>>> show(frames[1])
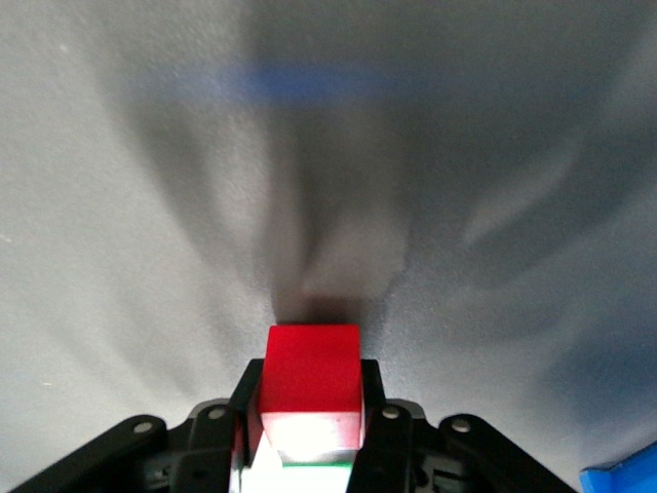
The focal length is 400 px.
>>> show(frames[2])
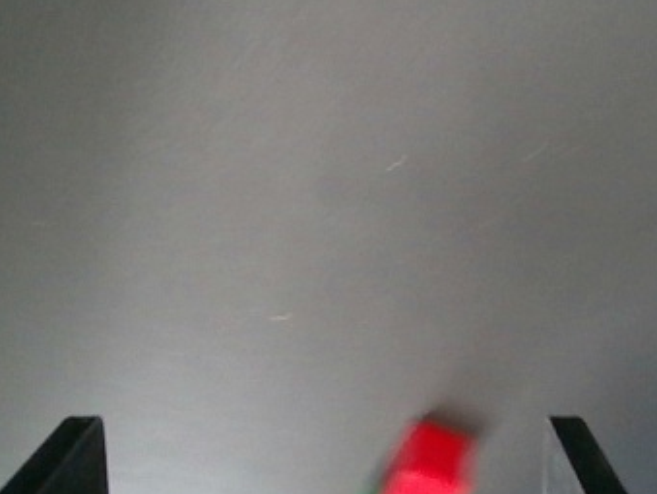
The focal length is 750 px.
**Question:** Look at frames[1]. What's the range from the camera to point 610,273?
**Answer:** 0.131m

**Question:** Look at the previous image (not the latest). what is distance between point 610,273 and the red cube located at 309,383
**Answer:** 0.106m

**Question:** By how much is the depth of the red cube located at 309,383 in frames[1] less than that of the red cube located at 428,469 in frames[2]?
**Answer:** 0.295m

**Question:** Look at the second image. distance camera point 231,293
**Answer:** 0.414m

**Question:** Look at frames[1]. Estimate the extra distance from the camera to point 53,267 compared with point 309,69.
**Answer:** 0.048m

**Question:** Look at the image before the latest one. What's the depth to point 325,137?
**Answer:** 0.096m

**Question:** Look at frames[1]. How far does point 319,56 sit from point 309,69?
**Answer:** 0.004m

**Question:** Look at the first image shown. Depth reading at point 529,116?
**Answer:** 0.091m

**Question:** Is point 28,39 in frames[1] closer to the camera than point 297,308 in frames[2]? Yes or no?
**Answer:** Yes

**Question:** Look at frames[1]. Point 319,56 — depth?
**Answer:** 0.082m

